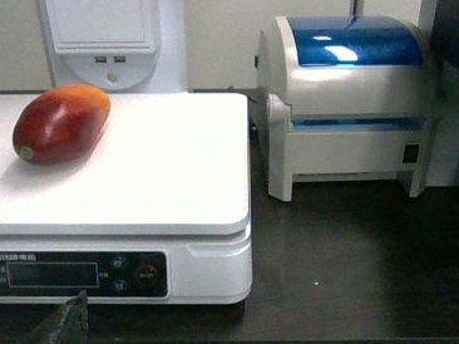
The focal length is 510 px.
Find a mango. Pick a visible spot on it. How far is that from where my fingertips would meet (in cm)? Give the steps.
Where the fingertips would meet: at (286, 310), depth ≈ 10.1 cm
Mango: at (60, 126), depth ≈ 41.1 cm
Ahead = object depth − fingertip depth = 41.1 − 10.1 = 31.0 cm
Right of the fingertips ≈ -15.6 cm
Down from the fingertips ≈ -8.0 cm
Distance = √(ahead² + right² + down²) = √(31.0² + (-15.6)² + (-8.0)²) = 35.6 cm
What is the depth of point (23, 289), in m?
0.376
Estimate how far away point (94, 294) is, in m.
0.377
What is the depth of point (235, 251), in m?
0.376
